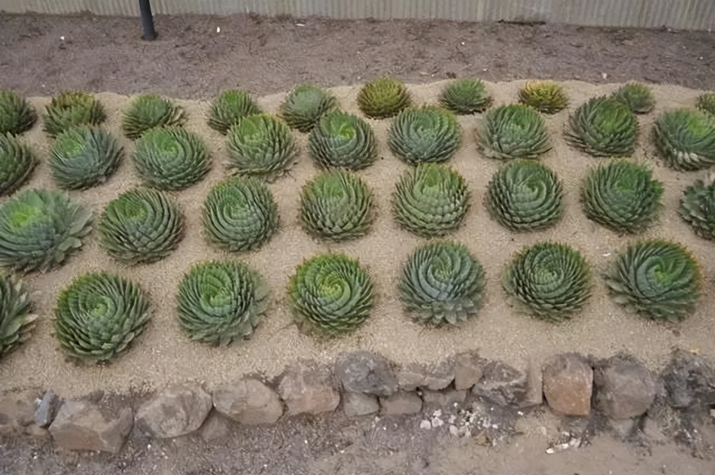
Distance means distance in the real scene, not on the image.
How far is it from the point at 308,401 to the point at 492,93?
2.35 metres

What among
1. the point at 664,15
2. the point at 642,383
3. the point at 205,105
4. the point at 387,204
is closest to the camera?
the point at 642,383

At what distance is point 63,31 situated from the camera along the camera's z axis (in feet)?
18.4

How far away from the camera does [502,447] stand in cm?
299

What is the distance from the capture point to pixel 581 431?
3.03 m

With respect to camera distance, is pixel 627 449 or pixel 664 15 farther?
pixel 664 15

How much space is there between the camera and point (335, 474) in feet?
9.61

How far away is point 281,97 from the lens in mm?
4156

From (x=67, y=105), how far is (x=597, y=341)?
3.33 meters

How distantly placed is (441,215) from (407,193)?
21 cm

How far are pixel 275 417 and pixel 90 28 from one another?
422 cm

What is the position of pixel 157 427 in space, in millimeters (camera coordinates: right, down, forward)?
(-914, 868, 2928)

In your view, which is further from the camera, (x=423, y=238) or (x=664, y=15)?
(x=664, y=15)

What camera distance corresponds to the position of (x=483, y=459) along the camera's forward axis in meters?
2.96

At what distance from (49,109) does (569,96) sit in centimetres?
328

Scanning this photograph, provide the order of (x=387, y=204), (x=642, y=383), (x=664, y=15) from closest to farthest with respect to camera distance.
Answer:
(x=642, y=383)
(x=387, y=204)
(x=664, y=15)

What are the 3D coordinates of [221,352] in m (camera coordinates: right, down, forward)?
(-0.64, 0.54, 3.01)

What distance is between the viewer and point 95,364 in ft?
9.78

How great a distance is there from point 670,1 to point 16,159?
500cm

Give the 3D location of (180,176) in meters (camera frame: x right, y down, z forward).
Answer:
(-0.97, -0.33, 3.52)

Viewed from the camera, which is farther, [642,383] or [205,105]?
[205,105]

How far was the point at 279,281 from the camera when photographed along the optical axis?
126 inches

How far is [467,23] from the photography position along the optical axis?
18.2 feet
